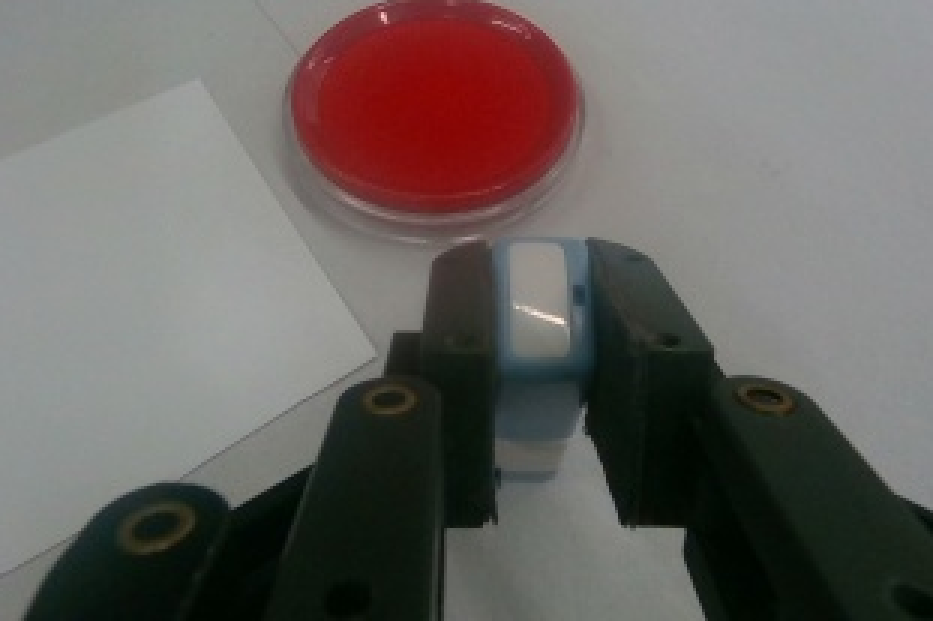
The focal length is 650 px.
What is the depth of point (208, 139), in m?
0.182
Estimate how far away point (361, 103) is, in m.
0.172
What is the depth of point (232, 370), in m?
0.147
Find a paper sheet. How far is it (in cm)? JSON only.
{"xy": [97, 313], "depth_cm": 15.3}
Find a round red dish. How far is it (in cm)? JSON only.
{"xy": [433, 88], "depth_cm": 17.6}
